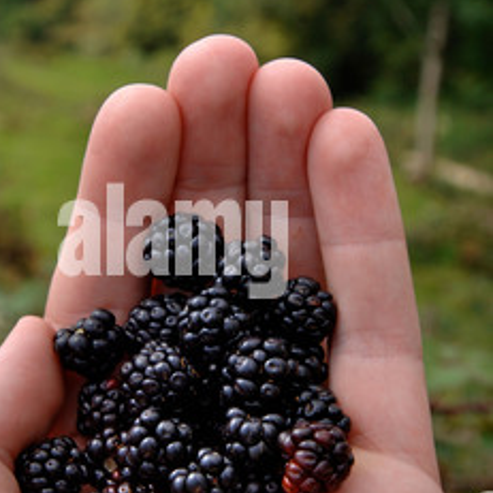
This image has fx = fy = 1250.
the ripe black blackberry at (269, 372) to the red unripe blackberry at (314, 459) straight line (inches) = 0.9
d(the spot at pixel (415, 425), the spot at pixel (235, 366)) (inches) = 1.6
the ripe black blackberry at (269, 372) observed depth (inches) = 10.5
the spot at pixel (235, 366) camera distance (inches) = 10.6
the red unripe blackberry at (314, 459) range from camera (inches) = 9.9
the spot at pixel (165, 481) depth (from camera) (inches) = 10.3
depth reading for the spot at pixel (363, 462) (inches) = 10.4
